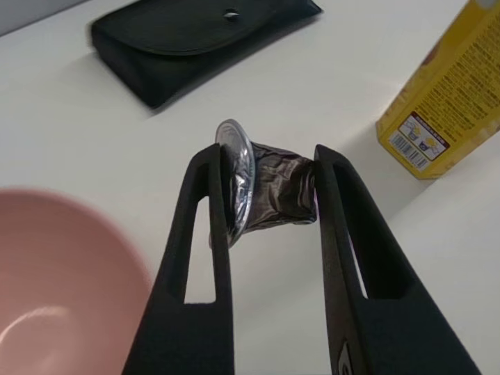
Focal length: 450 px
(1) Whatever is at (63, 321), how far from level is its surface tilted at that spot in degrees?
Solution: approximately 8 deg
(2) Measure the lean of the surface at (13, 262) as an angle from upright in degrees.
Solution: approximately 39 deg
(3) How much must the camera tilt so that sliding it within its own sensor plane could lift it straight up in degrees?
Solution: approximately 68 deg
